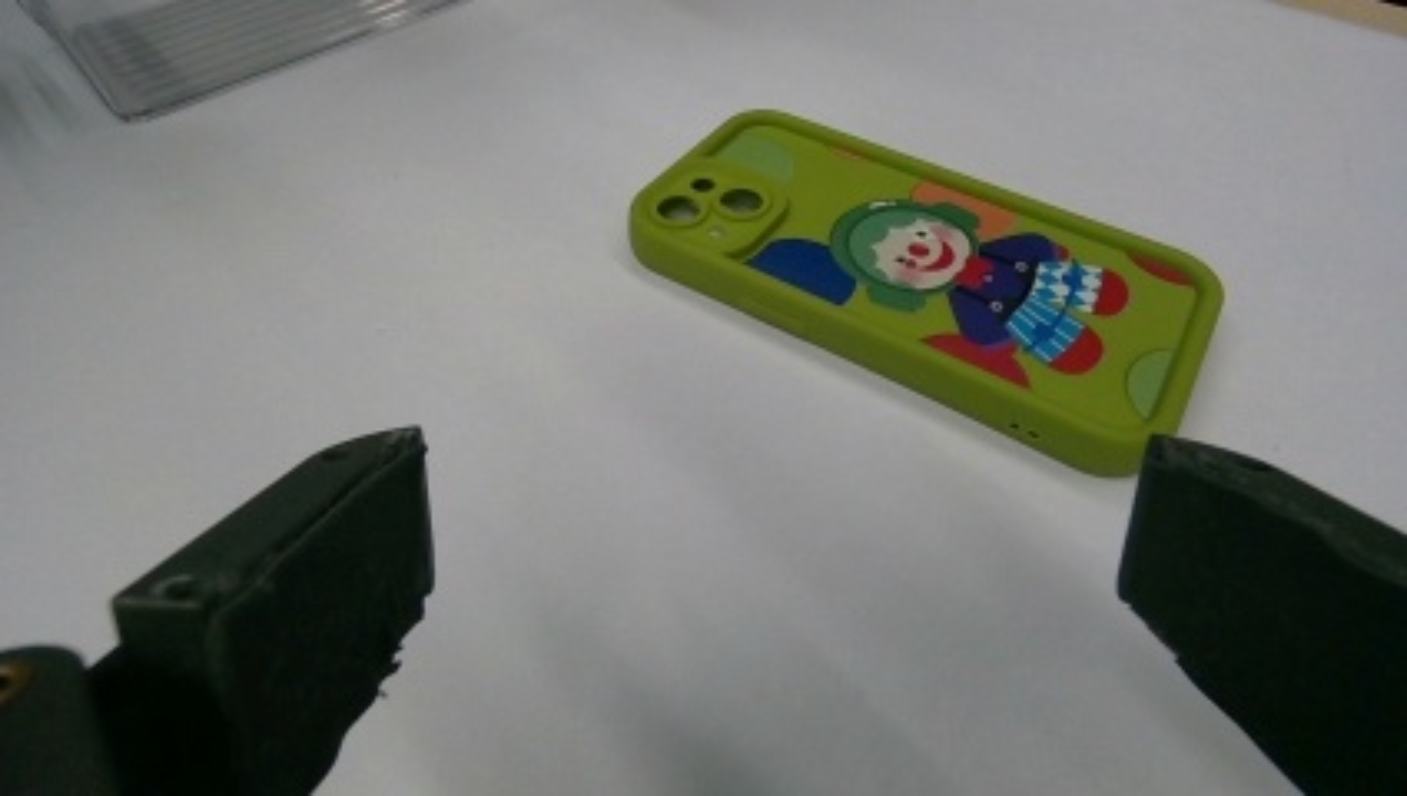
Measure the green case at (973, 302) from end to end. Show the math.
Real size ≈ 15.0 cm
Edge pixels: (650, 186), (1193, 382)
Apparent size = √((1193 - 650)² + (382 - 186)²) = 577 px
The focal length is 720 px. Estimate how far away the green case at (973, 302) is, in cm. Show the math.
Distance = focal length × real size / apparent size = 720 × 15.0 / 577 = 18.7 cm
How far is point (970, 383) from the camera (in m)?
0.170
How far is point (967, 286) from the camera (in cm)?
18.9
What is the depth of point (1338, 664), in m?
0.064
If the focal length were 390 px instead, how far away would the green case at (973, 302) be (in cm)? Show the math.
Distance = focal length × real size / apparent size = 390 × 15.0 / 577 = 10.1 cm
